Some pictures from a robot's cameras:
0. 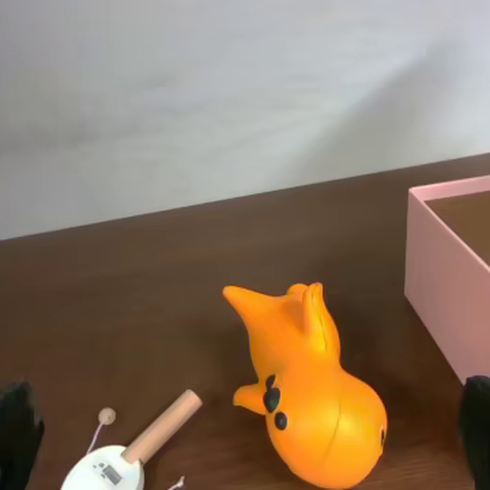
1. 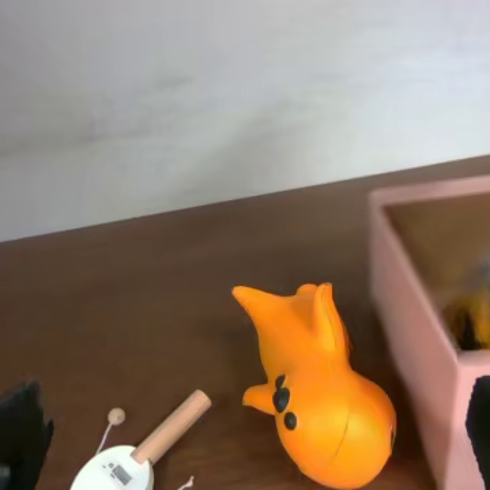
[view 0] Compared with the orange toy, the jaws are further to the left in the image.
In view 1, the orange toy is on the right.
